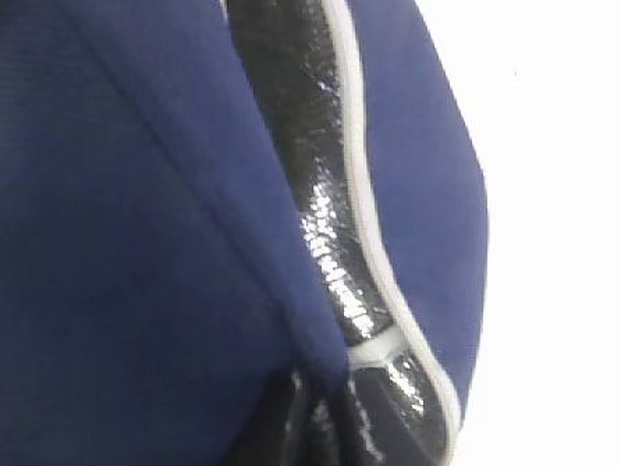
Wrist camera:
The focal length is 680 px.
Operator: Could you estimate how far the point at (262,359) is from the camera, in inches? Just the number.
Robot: 4.4
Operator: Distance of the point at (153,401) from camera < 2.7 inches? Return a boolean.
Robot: False
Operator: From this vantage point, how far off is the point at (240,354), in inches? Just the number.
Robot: 4.4
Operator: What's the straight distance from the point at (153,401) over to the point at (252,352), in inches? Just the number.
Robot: 0.8
